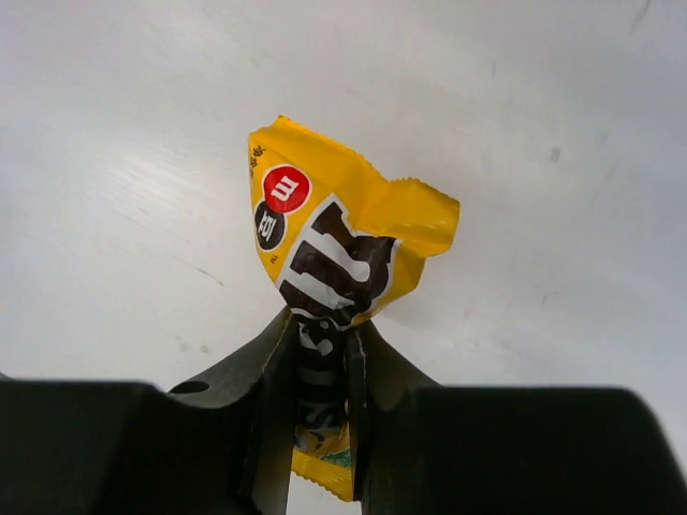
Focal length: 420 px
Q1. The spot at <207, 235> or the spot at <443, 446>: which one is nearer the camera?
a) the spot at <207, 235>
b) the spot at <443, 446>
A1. b

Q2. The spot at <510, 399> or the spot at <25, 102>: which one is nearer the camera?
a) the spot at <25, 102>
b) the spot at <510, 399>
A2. b

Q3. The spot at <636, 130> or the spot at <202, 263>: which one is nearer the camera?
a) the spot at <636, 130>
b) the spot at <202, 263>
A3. a

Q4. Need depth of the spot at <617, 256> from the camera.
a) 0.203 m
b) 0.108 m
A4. a

